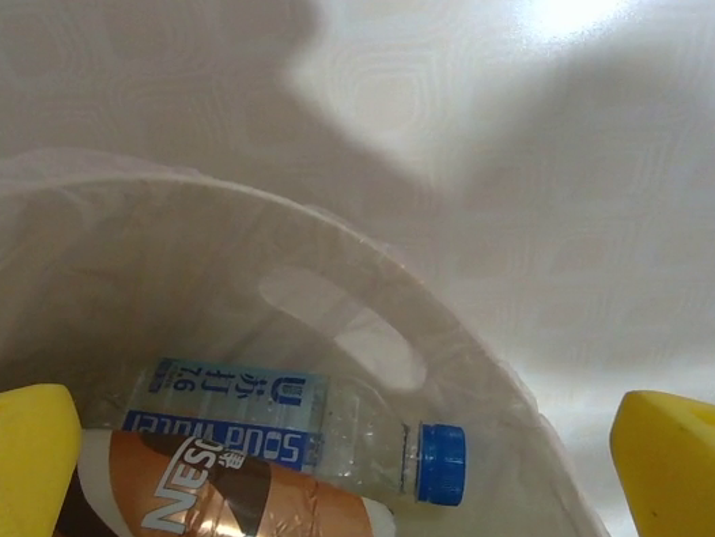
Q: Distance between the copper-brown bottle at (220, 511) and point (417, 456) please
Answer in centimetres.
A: 10
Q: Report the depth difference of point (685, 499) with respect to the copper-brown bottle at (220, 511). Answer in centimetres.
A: -8
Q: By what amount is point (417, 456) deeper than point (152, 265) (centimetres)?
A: 4
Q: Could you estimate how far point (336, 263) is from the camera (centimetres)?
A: 22
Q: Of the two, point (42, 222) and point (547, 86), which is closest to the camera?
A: point (42, 222)
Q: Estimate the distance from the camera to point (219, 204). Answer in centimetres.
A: 18
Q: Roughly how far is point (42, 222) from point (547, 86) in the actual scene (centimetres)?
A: 18
